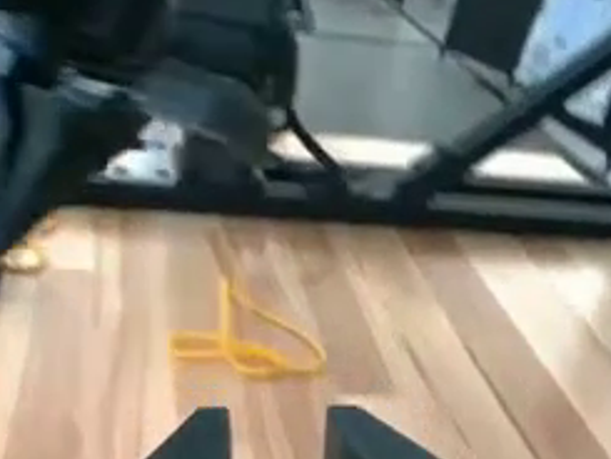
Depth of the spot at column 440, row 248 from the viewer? 23.8 inches
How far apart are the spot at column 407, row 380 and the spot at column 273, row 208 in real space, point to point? 7.7 inches
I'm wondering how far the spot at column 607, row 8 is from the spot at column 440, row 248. 126.3 inches
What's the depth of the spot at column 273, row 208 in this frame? 23.5 inches
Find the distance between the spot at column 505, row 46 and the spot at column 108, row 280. 142.1 inches
